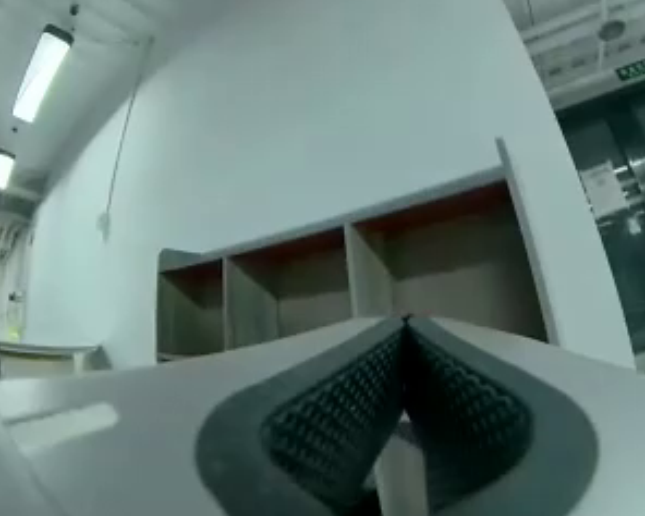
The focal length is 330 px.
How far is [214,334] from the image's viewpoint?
894 mm

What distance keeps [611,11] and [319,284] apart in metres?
2.574

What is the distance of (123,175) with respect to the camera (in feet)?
5.272

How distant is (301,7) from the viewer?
0.886 metres

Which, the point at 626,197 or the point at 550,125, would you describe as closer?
the point at 550,125

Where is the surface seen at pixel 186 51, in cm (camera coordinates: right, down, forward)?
(-72.6, -95.5, 142.0)

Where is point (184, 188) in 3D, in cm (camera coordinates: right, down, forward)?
(-48.3, -22.0, 113.5)

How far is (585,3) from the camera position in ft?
4.358

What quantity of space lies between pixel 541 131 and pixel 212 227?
0.880 metres

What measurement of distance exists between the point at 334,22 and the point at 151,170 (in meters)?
0.993

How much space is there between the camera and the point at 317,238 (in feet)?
1.938

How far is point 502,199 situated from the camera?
43.6cm

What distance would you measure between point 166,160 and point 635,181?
11.069 feet

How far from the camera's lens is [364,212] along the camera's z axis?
1.625 feet

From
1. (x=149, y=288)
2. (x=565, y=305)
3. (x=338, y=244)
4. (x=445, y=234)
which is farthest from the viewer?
(x=149, y=288)

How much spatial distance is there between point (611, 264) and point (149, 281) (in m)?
3.146

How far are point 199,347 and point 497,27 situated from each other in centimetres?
105.0

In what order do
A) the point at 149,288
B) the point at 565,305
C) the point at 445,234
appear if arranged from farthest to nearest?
the point at 149,288, the point at 445,234, the point at 565,305

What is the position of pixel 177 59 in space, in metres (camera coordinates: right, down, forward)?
(-0.782, -0.930, 1.463)

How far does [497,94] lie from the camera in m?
0.477

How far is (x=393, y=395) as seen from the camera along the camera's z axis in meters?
0.112

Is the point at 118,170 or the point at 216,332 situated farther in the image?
the point at 118,170

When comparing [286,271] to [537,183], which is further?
[286,271]
